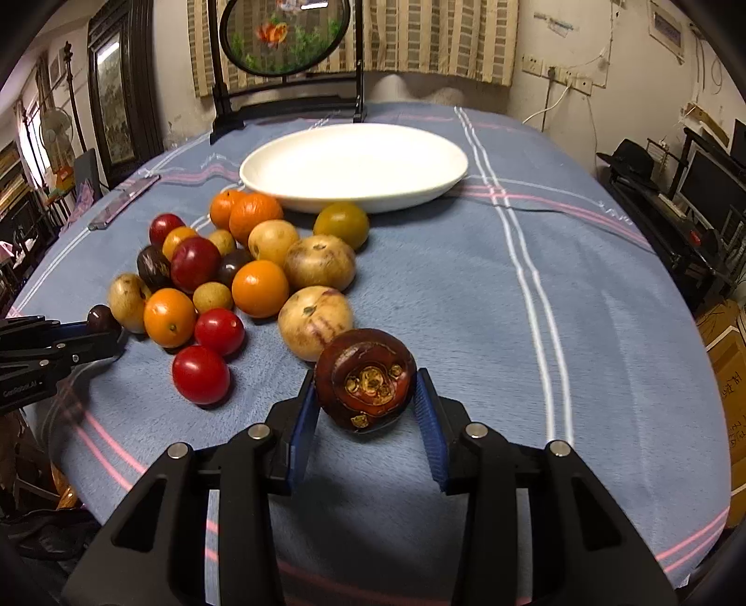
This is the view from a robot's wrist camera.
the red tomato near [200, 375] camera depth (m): 0.119
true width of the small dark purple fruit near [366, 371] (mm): 40
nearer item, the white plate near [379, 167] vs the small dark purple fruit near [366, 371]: small dark purple fruit
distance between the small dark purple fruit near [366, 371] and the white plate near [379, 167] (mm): 284
